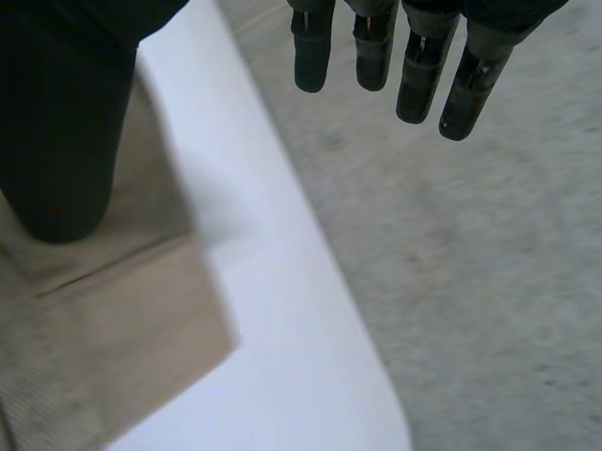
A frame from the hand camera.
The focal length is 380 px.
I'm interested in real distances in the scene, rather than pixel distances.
The spot at (497,351) and the spot at (589,233) sit about 199 millimeters from each other.
In the real scene, the spot at (517,347) and the spot at (476,304) are separated by 82 millimeters, point to point.
The vector from the spot at (579,133) to the spot at (352,286) has a length of 355 millimeters.
From the viewpoint of this photo, the spot at (352,286) is 574 millimeters away.
